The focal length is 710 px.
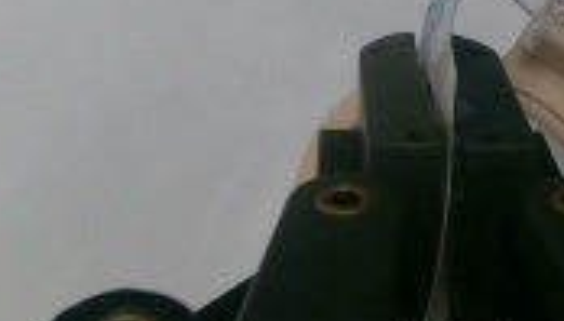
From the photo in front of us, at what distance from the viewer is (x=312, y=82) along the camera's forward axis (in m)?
0.266

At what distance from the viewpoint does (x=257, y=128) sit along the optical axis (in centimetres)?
26.5

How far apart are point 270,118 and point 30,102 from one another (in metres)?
0.090

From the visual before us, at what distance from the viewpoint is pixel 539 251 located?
0.071 m

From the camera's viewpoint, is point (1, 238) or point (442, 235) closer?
point (442, 235)

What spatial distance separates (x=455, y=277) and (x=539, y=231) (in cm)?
2.0

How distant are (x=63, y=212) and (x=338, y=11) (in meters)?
0.125

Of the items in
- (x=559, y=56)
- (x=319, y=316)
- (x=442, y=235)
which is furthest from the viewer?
(x=559, y=56)

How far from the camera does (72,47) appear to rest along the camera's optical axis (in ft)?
0.912

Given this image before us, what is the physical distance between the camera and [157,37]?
0.905ft

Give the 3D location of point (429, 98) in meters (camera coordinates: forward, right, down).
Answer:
(0.098, 0.021, -0.009)

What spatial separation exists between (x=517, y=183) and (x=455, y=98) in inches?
0.65

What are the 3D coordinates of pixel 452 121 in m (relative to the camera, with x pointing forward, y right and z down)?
(0.092, 0.023, -0.005)

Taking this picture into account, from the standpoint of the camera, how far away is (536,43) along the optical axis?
0.161m

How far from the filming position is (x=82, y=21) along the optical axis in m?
0.280

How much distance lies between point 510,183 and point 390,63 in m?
0.036

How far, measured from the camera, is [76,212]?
0.265 m

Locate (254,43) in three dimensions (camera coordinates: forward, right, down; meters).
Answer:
(0.272, -0.010, -0.045)

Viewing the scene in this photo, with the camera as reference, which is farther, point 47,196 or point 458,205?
point 47,196

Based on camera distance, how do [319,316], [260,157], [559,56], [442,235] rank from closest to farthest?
[319,316]
[442,235]
[559,56]
[260,157]

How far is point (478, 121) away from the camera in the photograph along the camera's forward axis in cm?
9.1

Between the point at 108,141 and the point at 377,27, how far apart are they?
0.358 ft

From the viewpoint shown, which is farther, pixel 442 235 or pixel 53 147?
pixel 53 147
